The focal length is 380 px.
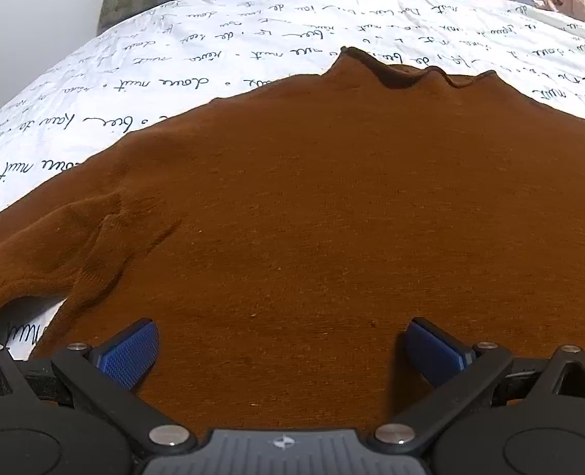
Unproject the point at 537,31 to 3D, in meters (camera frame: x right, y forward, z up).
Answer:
(0.400, 0.464, 0.329)

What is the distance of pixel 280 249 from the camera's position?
0.190 m

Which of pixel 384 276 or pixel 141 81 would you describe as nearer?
pixel 384 276

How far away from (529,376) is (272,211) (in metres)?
0.154

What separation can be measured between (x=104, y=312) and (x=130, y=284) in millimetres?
20

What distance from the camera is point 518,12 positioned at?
552mm

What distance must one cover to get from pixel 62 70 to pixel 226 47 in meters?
0.299

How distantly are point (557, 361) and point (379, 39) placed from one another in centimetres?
43.4

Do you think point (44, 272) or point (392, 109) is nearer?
point (44, 272)

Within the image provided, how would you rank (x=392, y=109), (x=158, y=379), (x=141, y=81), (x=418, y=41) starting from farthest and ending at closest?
(x=418, y=41), (x=141, y=81), (x=392, y=109), (x=158, y=379)

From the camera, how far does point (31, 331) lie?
0.520 ft

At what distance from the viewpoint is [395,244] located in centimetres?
19.0

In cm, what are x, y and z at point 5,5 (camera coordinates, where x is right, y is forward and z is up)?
(-78.8, 69.3, 63.5)

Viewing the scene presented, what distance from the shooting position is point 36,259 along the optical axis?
0.166m

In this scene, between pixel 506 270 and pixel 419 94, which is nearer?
pixel 506 270

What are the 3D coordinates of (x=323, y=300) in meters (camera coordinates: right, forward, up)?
(0.013, 0.168, -0.028)

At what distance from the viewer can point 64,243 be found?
0.595 ft

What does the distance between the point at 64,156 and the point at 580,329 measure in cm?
35.1

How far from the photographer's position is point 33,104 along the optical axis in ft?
1.109

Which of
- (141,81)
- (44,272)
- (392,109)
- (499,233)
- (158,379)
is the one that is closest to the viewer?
(158,379)

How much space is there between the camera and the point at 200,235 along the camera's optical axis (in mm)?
197

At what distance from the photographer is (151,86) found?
0.335m

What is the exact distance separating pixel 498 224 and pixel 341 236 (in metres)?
0.091
